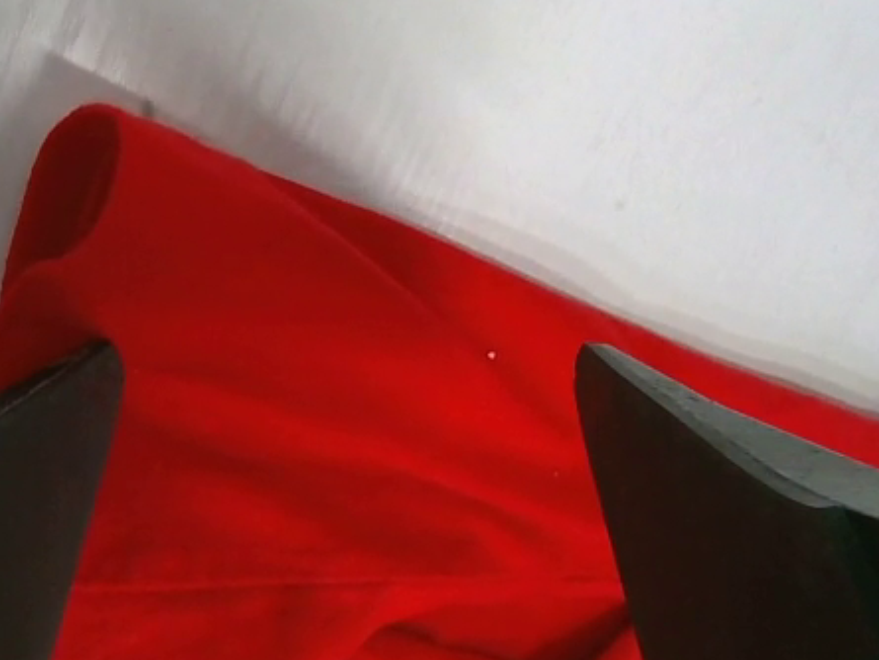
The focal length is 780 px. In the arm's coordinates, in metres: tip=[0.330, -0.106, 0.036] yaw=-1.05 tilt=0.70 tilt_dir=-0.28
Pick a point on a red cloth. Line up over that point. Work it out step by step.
Red cloth: pixel (344, 536)
Going straight down, the gripper lands at: (285, 329)
Offset right in the image ≈ 0.015 m
Offset up in the image ≈ -0.063 m
Image right, in the arm's axes = (cos(yaw), sin(yaw)) = (cos(-1.05), sin(-1.05)) = (0.498, -0.867)
Image up, in the arm's axes = (-sin(yaw), cos(yaw)) = (0.867, 0.498)
Move = offset right × image right + offset up × image up = 0.015 × (0.498, -0.867) + (-0.063) × (0.867, 0.498) = (-0.047, -0.044) m
New position = tip + move = (0.330, -0.106) + (-0.047, -0.044) = (0.283, -0.150) m
Distance to move = √((-0.047)² + (-0.044)²) = 0.064 m
Already lined up (within 0.02 m)? 0.064 ≥ 0.02, so no
